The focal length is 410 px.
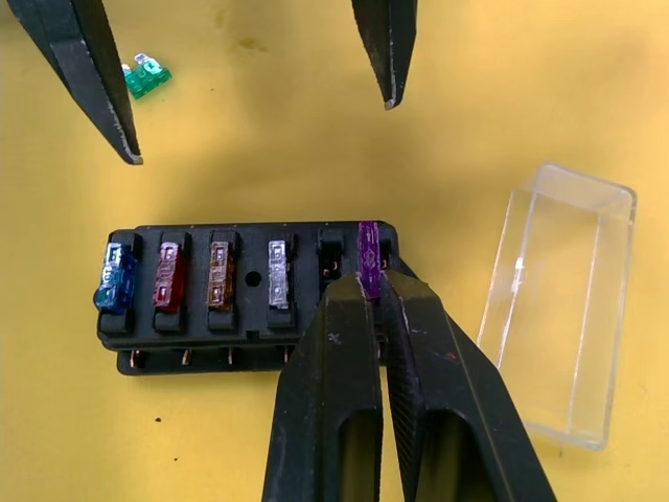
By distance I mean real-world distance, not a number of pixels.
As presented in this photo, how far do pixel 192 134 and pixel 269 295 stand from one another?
82 mm

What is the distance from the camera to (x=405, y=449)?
0.07 metres

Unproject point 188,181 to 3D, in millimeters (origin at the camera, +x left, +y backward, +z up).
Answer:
(55, -152, 25)

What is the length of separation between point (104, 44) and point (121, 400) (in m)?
0.10

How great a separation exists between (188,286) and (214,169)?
5.4 centimetres

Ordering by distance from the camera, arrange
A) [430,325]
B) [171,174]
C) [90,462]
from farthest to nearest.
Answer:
[171,174]
[90,462]
[430,325]

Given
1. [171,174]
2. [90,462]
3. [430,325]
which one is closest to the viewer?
[430,325]

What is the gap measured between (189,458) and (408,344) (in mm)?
91

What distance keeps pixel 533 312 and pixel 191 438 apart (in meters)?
0.12

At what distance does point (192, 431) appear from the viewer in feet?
0.41

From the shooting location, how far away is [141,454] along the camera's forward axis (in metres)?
0.12

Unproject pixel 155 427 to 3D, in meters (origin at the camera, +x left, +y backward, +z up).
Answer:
(0.056, -0.124, -0.054)

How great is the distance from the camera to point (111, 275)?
0.11m

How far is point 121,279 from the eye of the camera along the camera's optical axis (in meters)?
0.11

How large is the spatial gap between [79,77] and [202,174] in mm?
64

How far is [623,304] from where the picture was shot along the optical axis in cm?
14.5

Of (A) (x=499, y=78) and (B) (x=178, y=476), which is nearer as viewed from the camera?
(B) (x=178, y=476)

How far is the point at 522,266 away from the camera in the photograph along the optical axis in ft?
0.49

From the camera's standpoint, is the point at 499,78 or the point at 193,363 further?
the point at 499,78

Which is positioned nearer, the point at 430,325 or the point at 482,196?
the point at 430,325

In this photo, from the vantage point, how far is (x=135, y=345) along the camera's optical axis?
0.372 feet

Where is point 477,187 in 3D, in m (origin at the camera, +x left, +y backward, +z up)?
(-0.054, -0.159, 0.024)

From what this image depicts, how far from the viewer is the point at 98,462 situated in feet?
0.39
